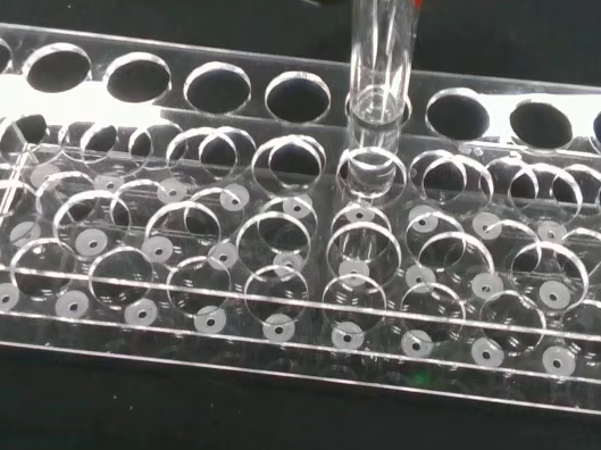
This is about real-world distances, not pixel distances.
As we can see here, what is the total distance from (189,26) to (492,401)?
198 mm

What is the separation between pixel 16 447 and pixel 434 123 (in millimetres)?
192

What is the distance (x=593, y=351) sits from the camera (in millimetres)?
236

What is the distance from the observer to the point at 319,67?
0.21 m

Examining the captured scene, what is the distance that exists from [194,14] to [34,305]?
0.14 meters

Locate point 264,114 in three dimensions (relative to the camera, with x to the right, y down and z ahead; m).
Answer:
(-0.011, -0.033, 0.209)

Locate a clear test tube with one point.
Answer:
[381,51]

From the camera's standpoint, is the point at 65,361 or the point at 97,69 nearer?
the point at 97,69

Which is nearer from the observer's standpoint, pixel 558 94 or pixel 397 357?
pixel 558 94

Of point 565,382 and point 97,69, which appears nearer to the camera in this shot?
point 97,69

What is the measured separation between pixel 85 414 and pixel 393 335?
0.342ft

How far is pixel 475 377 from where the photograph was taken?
0.23 metres

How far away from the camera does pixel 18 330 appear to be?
24.0cm

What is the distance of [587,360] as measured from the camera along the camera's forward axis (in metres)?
0.23

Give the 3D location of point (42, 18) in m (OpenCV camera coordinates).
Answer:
(-0.112, -0.090, 0.306)

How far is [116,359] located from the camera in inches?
9.30

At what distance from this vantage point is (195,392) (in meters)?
0.23

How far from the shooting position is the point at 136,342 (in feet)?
0.78
